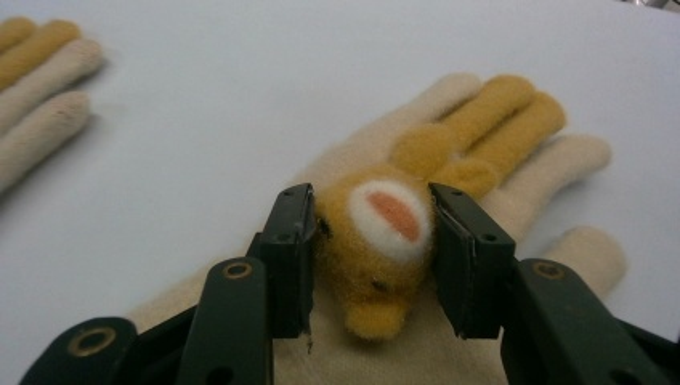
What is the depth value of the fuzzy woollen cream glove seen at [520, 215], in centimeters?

10.4 cm

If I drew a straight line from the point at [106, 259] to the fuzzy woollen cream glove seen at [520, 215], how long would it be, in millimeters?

143 mm

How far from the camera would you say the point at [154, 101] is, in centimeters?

16.8 cm

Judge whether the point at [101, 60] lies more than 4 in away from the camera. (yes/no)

yes

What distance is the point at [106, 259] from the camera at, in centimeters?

12.7 cm

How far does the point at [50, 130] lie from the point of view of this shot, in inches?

5.6 in

